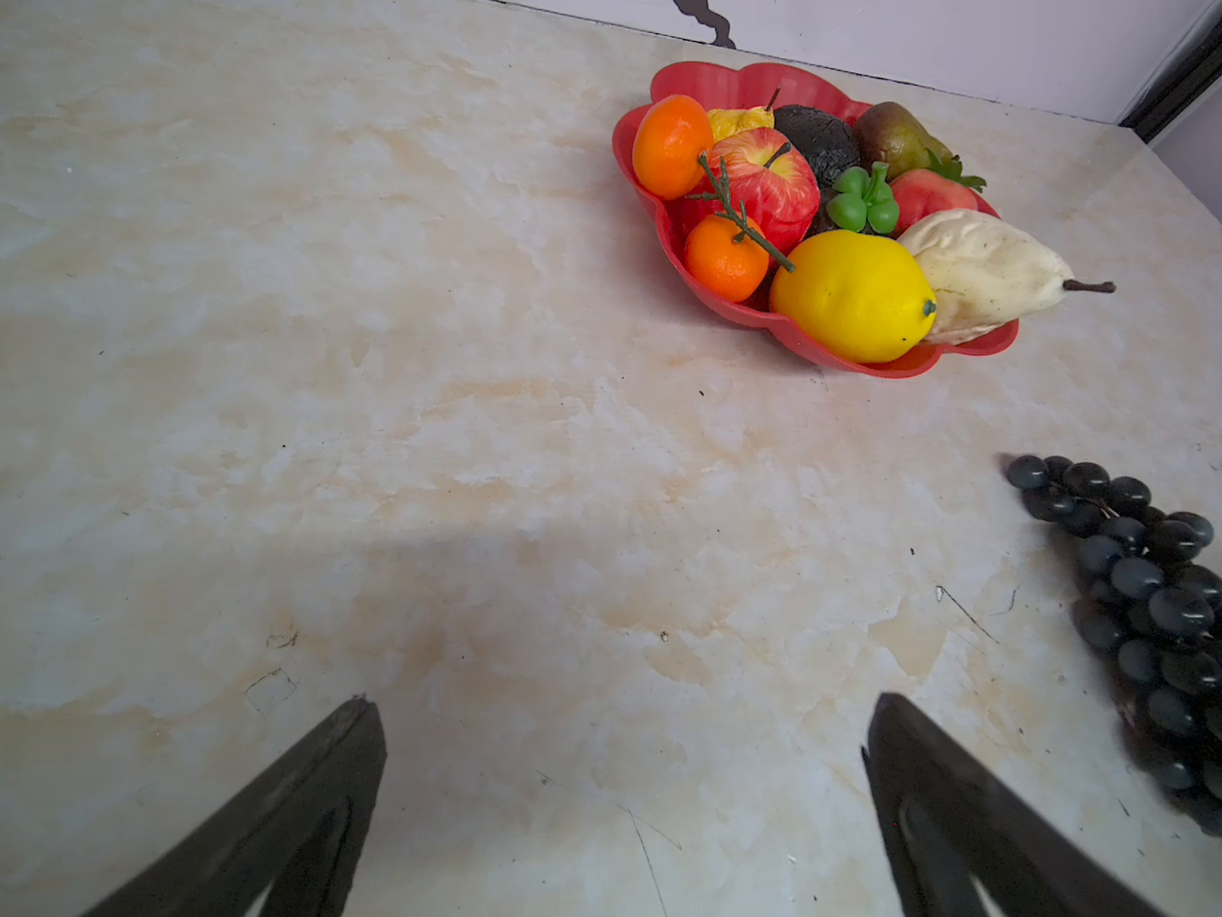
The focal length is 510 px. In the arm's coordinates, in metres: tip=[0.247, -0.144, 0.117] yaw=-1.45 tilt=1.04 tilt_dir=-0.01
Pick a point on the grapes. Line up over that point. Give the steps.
Grapes: at (1181, 618)
Spot straight below the gripper: (555, 756)
Error right in the picture ~ 0.273 m
Error up in the picture ~ 0.048 m
Picture right, in the arm's axes = (cos(yaw), sin(yaw)) = (cos(-1.45), sin(-1.45)) = (0.121, -0.993)
Picture up, in the arm's axes = (-sin(yaw), cos(yaw)) = (0.993, 0.121)
Move = error right * picture right + error up * picture up = 0.273 * (0.121, -0.993) + 0.048 * (0.993, 0.121) = (0.081, -0.265) m
New position = tip + move = (0.247, -0.144) + (0.081, -0.265) = (0.328, -0.409) m
Distance to move = sqrt(0.081**2 + (-0.265)**2) = 0.277 m
Lined up before moving (within 0.02 m)? 0.277 >= 0.02, so no
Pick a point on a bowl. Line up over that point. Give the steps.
Bowl: at (719, 79)
Spot straight below the gripper: (555, 756)
Error right in the picture ~ 0.083 m
Error up in the picture ~ 0.367 m
Picture right, in the arm's axes = (cos(yaw), sin(yaw)) = (cos(-1.45), sin(-1.45)) = (0.121, -0.993)
Picture up, in the arm's axes = (-sin(yaw), cos(yaw)) = (0.993, 0.121)
Move = error right * picture right + error up * picture up = 0.083 * (0.121, -0.993) + 0.367 * (0.993, 0.121) = (0.374, -0.038) m
New position = tip + move = (0.247, -0.144) + (0.374, -0.038) = (0.621, -0.182) m
Distance to move = sqrt(0.374**2 + (-0.038)**2) = 0.376 m
Lined up before moving (within 0.02 m)? 0.376 >= 0.02, so no
